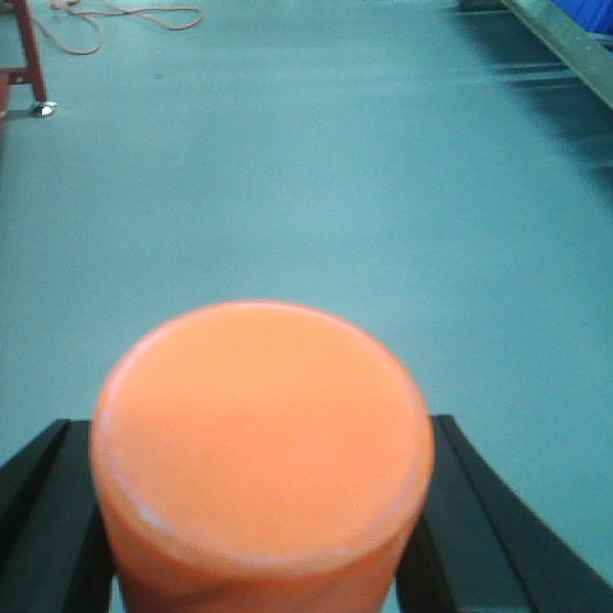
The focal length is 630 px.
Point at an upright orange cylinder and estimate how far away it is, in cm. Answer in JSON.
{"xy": [262, 420], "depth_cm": 9.7}
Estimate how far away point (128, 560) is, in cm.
9.4
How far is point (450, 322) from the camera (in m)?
1.466
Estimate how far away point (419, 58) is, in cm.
241.6
